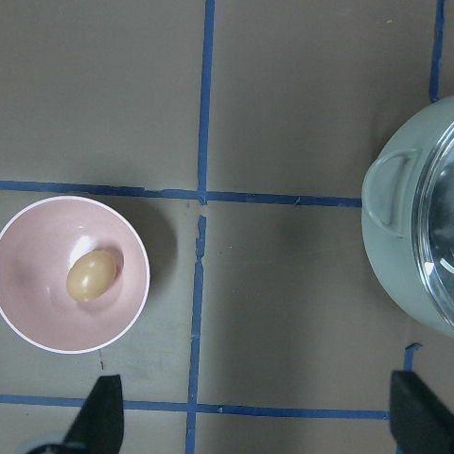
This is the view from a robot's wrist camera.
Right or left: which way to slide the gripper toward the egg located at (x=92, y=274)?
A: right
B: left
B
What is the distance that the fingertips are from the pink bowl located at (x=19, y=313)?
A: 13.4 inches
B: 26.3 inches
A
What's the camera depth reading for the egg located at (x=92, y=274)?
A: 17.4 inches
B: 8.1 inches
A
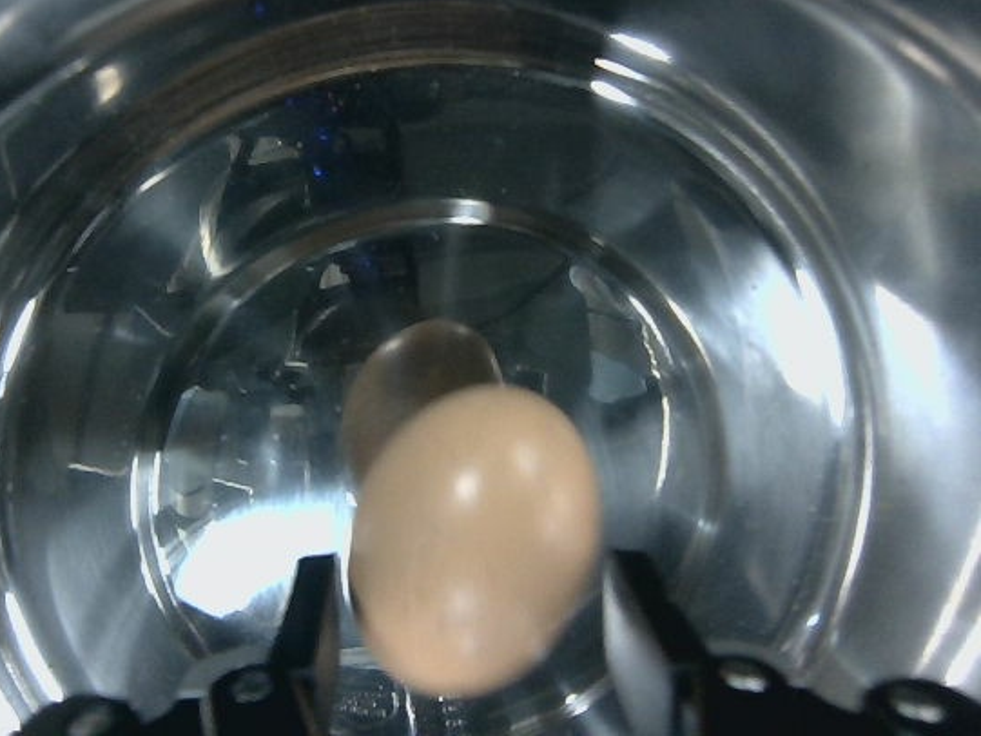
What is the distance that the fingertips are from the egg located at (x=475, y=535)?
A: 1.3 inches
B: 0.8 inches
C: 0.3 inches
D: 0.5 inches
A
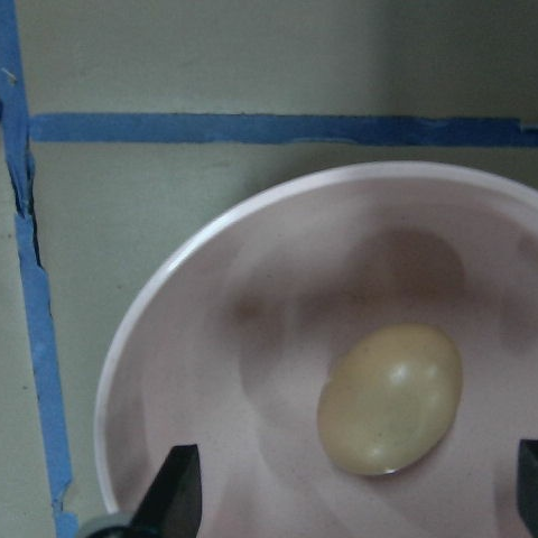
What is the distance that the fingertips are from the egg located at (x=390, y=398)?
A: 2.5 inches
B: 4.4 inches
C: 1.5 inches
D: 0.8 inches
D
